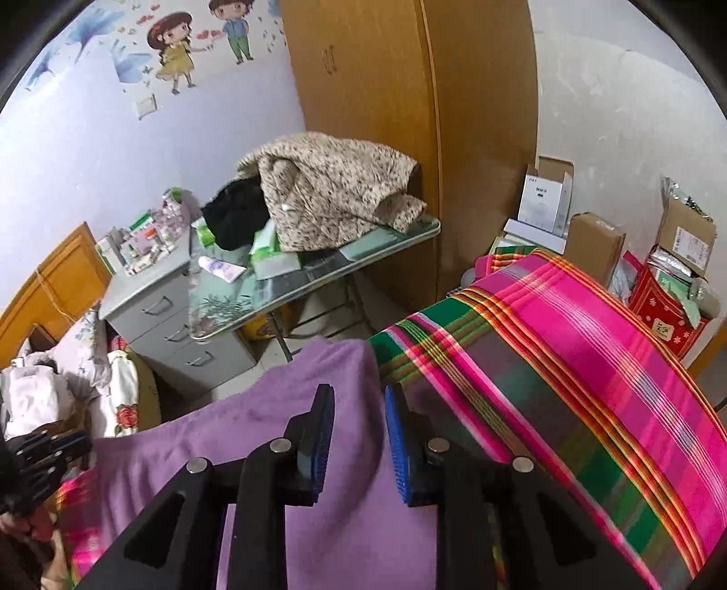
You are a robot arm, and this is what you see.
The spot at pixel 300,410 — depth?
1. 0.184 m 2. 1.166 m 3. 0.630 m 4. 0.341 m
1
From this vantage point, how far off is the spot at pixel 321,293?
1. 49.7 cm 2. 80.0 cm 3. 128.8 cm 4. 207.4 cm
3
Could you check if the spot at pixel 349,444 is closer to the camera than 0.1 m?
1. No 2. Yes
1
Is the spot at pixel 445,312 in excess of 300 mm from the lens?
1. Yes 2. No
2
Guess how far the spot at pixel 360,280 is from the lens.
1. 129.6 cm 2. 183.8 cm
1
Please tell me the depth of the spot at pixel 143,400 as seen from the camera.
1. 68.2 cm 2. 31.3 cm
1
